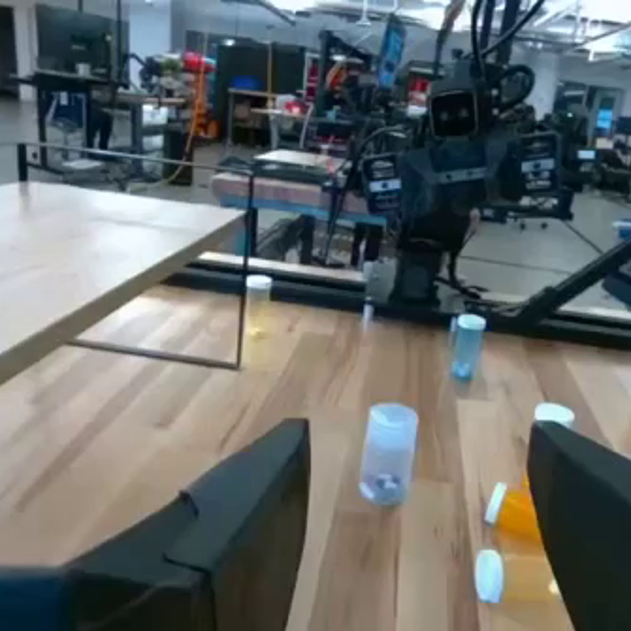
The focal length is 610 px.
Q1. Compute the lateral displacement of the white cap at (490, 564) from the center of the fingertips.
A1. 5.2 centimetres right

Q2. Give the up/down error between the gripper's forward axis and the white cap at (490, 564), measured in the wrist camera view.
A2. 17.2 centimetres down

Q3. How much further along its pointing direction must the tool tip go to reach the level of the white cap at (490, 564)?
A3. 17.6 centimetres

